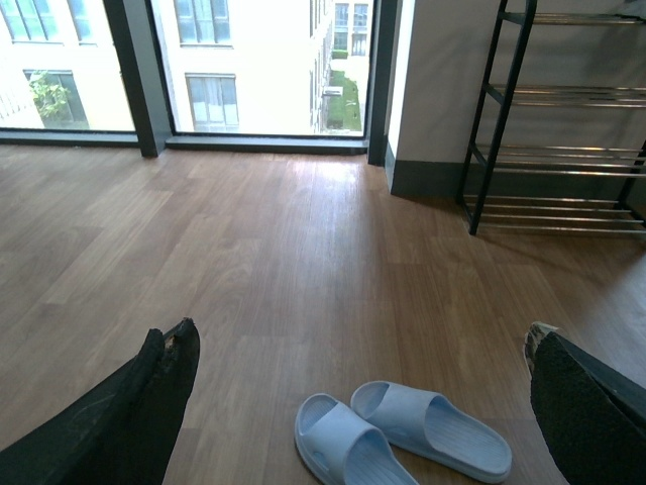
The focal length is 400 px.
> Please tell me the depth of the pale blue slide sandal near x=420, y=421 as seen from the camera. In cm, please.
Depth: 55.9 centimeters.
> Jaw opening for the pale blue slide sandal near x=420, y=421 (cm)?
Probably around 8.6 centimeters.
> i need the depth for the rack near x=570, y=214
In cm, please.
The depth is 119.4 centimeters.
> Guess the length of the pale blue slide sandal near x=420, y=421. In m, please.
It measures roughly 0.231 meters.
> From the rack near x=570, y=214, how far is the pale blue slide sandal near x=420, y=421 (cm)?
Roughly 94.2 centimeters.
